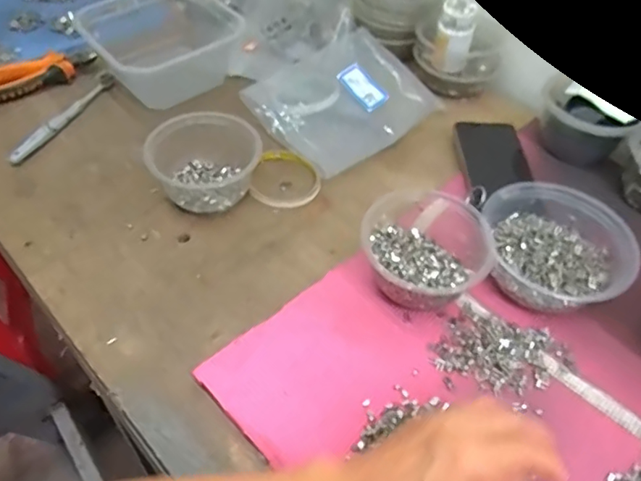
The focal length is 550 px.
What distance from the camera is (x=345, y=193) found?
0.603m

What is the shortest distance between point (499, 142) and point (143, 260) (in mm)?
472

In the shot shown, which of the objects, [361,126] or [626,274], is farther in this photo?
[361,126]

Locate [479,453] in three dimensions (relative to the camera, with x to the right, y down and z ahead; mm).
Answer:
(90, 121, 312)

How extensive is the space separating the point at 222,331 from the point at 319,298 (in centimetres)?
9.1

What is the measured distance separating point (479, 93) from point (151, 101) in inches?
16.40

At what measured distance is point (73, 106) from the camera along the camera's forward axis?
0.662 metres

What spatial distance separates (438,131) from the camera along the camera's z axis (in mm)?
682

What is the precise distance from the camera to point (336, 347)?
1.545 ft

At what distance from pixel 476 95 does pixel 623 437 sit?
1.482 ft

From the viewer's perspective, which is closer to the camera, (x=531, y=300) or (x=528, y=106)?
(x=531, y=300)

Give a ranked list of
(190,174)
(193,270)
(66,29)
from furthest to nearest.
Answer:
(66,29), (190,174), (193,270)

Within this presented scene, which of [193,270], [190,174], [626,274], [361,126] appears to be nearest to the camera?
[626,274]

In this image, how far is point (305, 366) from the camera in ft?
1.505

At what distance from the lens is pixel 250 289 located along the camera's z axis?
520mm

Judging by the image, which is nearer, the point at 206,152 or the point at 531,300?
the point at 531,300

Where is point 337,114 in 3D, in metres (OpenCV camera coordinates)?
(0.021, -0.152, 0.666)

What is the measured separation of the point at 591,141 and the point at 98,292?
1.776ft

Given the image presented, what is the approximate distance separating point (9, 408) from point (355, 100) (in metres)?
0.738

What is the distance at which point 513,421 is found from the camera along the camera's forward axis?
338mm

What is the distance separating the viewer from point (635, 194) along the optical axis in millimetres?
585

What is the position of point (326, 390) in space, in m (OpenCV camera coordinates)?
(0.005, 0.121, 0.447)

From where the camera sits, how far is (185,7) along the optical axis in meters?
0.741
